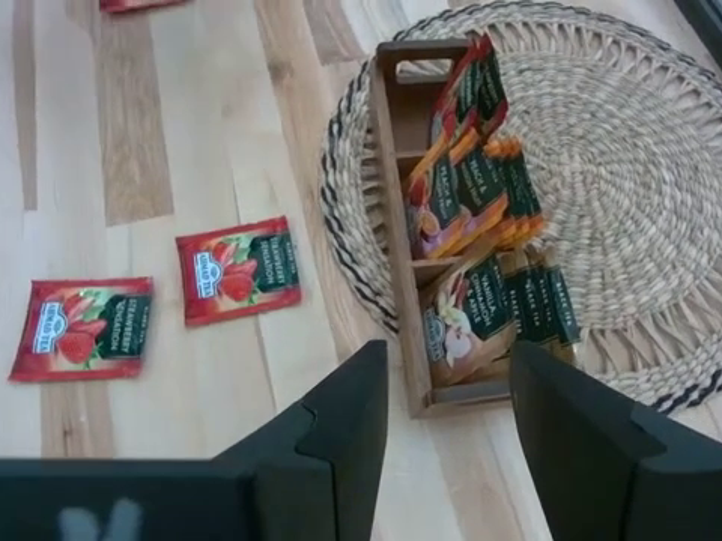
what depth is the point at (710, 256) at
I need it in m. 0.34m
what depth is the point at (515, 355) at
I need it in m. 0.10m
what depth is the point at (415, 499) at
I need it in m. 0.28m
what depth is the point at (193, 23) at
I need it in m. 0.43m
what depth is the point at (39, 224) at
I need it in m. 0.35m
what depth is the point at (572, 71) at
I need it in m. 0.41m
